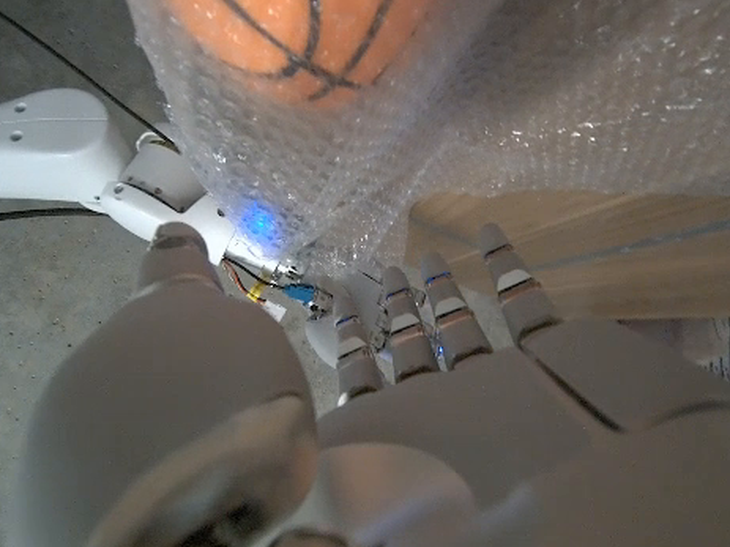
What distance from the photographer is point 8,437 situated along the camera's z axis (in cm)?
56.4

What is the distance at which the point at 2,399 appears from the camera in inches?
22.32

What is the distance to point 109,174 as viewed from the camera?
305mm

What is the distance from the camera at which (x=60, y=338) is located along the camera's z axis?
1.943 feet

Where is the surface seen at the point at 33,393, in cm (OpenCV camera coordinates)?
(-53.9, 18.0, 57.7)

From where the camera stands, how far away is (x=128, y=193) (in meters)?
0.301

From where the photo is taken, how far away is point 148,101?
0.700 m

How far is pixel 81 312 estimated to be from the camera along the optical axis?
1.977ft

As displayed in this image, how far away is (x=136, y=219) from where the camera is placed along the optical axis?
1.005ft

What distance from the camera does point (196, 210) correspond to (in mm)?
309
